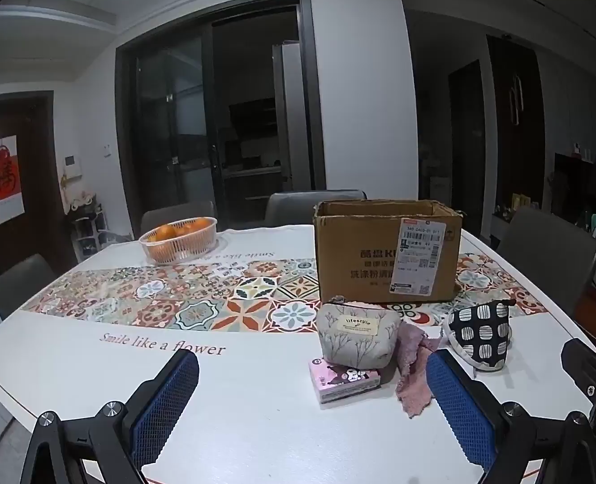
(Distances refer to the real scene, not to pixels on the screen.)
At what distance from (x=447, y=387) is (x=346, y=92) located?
5.599 feet

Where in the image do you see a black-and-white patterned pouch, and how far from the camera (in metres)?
[480,332], 0.258 metres

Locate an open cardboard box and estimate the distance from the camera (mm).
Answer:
(387, 250), 399 mm

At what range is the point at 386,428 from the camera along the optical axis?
21.6cm

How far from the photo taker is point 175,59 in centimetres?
159.0

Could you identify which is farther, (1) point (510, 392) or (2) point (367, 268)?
(2) point (367, 268)

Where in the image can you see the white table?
(69, 371)

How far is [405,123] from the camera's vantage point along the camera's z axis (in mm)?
1481

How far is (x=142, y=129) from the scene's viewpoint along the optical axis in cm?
179.8

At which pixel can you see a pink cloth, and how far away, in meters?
(413, 371), 0.278 meters

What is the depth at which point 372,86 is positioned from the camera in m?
1.44

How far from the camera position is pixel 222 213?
75.90 inches

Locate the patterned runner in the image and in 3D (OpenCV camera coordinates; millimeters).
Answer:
(172, 300), at (-260, 115, 518)

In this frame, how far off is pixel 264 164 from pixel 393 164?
2.48m

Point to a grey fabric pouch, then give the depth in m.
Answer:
[359,339], 0.276 m

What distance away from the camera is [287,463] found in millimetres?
193

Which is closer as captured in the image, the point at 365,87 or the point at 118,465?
the point at 118,465

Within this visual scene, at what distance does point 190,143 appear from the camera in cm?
180.2

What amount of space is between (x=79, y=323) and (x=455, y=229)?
2.479 feet

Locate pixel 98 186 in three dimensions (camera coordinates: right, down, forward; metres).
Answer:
(-1.693, -0.527, 1.865)

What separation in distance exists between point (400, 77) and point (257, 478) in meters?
1.84

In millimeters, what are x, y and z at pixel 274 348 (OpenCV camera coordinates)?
(-34, 146, 360)

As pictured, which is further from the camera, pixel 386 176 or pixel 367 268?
pixel 386 176
